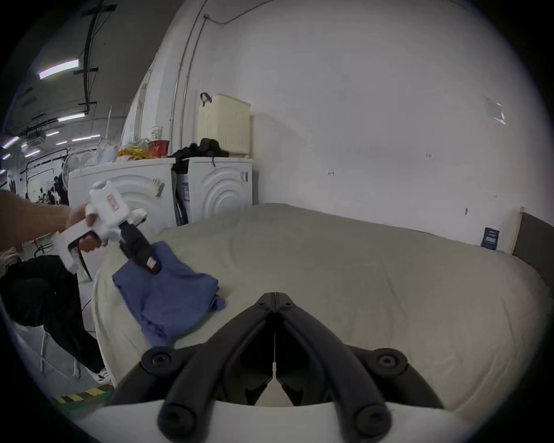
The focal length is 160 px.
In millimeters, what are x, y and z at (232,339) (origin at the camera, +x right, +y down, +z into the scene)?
(-19, 50, 57)

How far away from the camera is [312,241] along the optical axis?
0.582 meters

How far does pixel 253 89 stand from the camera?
3.907 ft

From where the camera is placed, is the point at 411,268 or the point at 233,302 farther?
the point at 411,268

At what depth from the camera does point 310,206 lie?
1176mm

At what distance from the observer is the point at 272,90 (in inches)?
43.35

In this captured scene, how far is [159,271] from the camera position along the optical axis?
0.273 metres

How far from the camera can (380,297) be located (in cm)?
28.4

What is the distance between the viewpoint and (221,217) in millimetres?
845

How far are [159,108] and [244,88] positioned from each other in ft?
2.921

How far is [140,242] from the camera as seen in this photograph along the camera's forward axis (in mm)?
251

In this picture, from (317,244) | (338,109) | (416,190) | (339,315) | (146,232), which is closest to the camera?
(339,315)

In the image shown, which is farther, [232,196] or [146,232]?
[232,196]

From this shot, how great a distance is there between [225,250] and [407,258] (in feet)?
1.999

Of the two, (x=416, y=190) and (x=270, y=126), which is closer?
(x=416, y=190)

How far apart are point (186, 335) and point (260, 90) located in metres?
1.668

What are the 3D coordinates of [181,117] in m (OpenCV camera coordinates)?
(-1.028, -1.117, 1.328)

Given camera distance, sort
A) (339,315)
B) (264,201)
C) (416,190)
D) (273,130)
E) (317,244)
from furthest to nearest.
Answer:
(264,201) > (273,130) > (416,190) > (317,244) > (339,315)

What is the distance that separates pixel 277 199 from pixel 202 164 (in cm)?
65.7

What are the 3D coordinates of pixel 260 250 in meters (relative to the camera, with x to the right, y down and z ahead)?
(-0.052, 0.088, 0.503)

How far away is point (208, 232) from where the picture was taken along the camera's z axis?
25.08 inches

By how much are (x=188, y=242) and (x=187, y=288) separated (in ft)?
1.051

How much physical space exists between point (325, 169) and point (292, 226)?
0.565 metres
